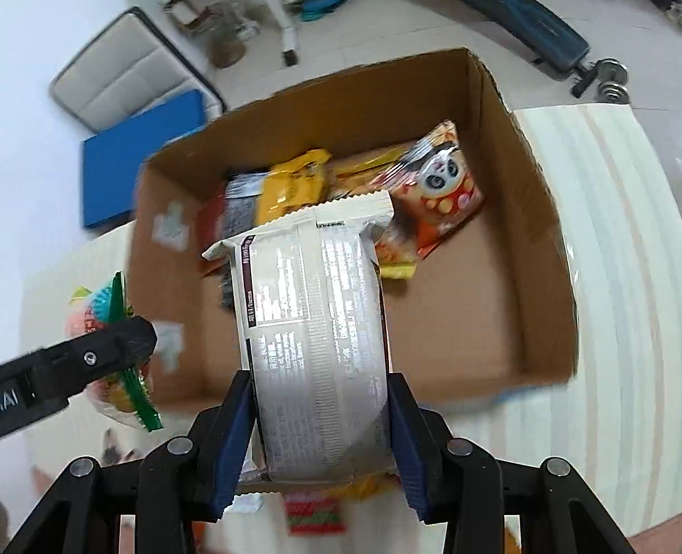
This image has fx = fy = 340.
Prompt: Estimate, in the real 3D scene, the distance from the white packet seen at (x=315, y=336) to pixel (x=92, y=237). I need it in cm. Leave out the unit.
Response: 102.4

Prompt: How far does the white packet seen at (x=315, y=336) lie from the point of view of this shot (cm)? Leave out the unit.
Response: 9.6

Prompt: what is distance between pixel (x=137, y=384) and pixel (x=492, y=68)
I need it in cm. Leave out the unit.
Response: 149.1

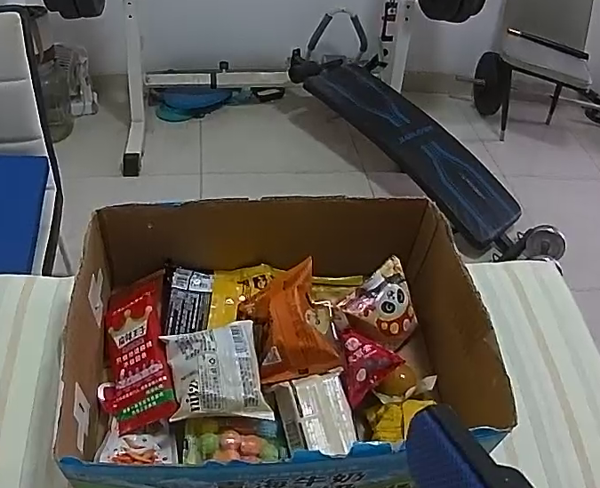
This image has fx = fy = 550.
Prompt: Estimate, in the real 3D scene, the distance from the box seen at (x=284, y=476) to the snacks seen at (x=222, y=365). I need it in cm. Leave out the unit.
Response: 11.1

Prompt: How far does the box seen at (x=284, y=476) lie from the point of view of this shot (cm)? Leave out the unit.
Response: 35.7

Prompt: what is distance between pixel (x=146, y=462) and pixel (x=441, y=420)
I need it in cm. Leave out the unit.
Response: 35.0

